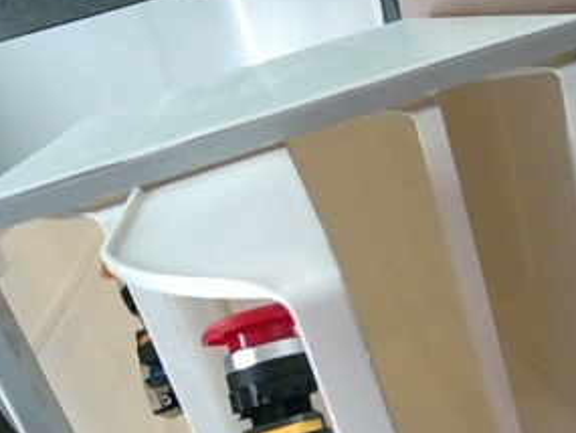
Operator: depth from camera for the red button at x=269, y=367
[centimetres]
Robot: 30.0 cm.
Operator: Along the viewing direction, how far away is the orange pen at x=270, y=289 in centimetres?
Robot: I don't see the orange pen anywhere in the frame.
